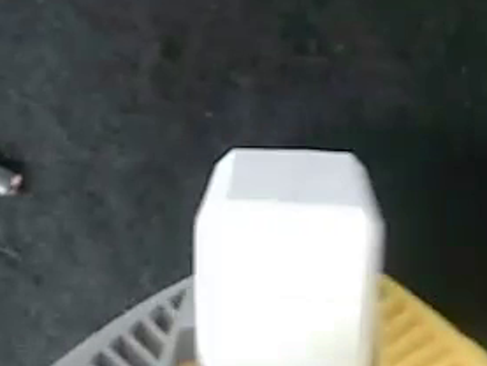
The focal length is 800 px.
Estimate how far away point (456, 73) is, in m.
0.122
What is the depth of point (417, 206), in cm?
12.6
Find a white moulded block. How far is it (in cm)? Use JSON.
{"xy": [287, 220], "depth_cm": 9.7}
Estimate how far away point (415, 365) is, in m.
0.103
